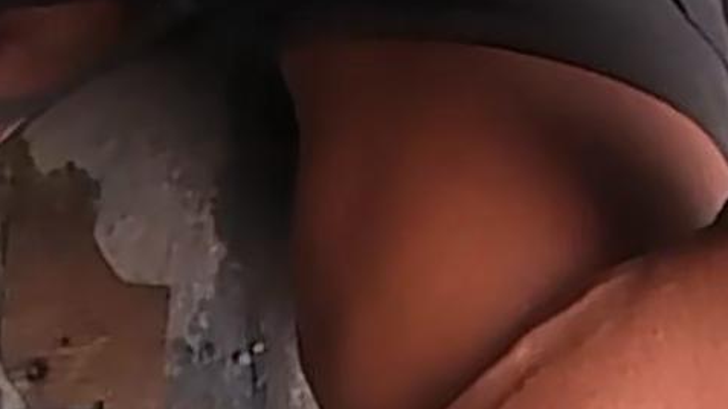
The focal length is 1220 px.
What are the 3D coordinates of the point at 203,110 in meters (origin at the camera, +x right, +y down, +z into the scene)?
(-0.099, -0.058, 0.752)

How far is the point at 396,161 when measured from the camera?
0.345 metres

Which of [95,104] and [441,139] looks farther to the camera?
[95,104]

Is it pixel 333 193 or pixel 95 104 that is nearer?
pixel 333 193

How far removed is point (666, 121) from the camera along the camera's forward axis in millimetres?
352

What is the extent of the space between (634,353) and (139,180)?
0.526 metres

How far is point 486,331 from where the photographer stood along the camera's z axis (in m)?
0.296

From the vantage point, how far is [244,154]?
2.436ft

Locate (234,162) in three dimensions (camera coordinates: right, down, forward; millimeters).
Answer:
(-79, -26, 740)

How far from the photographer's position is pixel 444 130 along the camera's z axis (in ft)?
1.133

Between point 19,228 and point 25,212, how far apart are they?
0.038ft

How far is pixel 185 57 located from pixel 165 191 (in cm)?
9.1

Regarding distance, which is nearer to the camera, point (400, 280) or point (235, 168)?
point (400, 280)

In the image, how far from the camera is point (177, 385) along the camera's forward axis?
26.69 inches

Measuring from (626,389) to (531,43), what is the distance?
154mm

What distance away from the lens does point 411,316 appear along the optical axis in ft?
1.014

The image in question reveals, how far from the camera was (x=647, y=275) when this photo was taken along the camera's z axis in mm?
263

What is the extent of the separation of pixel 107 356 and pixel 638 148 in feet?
1.375

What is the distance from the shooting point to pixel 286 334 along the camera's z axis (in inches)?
27.24

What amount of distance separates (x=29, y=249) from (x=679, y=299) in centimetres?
52.4

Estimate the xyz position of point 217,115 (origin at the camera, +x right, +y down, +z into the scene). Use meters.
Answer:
(-0.091, -0.055, 0.752)

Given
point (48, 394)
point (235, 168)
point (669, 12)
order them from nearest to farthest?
point (669, 12), point (48, 394), point (235, 168)

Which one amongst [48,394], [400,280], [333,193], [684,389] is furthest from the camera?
[48,394]
